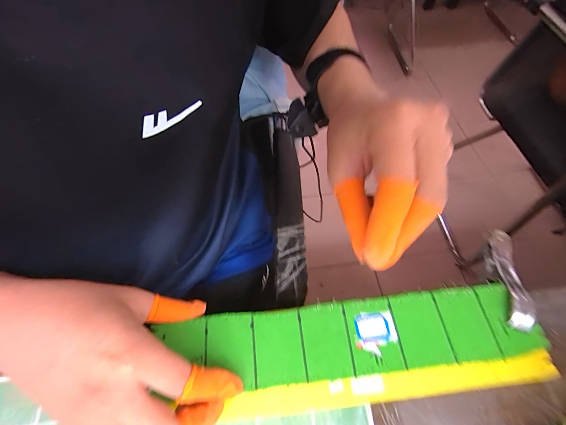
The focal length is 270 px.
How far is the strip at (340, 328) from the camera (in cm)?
24.1
